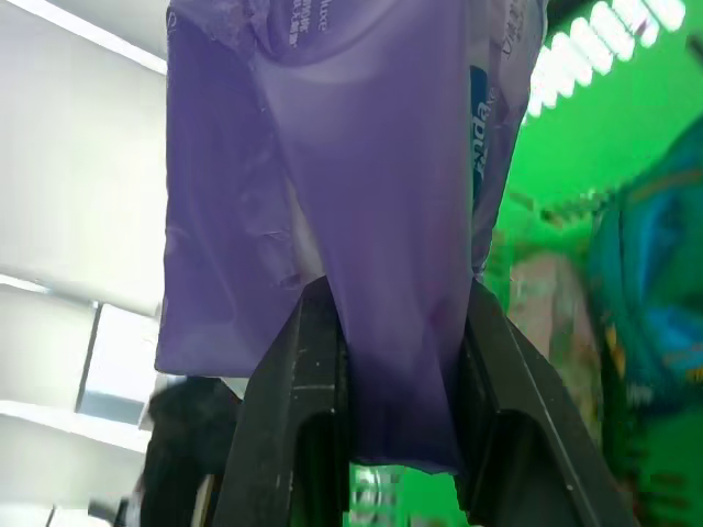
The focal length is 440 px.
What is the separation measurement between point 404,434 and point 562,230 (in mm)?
380

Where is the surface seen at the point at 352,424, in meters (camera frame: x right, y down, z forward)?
(0.000, 0.025, 0.068)

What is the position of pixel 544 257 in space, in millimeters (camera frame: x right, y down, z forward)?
(185, -7, 419)

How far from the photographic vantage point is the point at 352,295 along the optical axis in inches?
2.59

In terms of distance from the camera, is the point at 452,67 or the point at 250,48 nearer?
the point at 452,67

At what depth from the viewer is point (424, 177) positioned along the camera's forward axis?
0.06 metres

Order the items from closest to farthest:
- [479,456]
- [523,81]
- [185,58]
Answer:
[479,456] < [523,81] < [185,58]

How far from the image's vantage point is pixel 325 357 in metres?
0.06

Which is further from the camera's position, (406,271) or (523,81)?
(523,81)

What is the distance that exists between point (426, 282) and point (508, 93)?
0.04 metres

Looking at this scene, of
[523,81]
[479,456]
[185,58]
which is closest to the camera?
[479,456]

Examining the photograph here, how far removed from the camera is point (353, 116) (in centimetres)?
6.6

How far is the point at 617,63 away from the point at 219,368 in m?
0.28

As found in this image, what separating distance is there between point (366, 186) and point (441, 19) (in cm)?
2.7

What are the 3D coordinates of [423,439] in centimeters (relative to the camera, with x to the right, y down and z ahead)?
(1.1, 2.8, 6.9)

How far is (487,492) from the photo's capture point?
6.4 cm

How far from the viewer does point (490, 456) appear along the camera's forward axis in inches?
2.44

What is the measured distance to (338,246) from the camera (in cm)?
6.5

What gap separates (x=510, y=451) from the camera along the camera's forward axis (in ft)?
0.20

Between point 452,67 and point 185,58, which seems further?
point 185,58

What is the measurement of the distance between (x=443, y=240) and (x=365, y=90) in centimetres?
2.6

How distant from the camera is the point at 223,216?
11.4 cm
